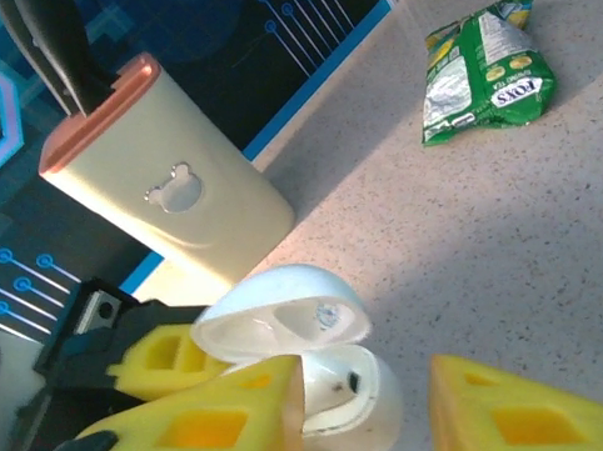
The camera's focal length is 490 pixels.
The side of the image the snack bag at (482, 81) must move toward to reach the knife block at (163, 200) is the left.
In image terms, the vertical direction the knife block at (163, 200) must move to reach the snack bag at (482, 81) is up.
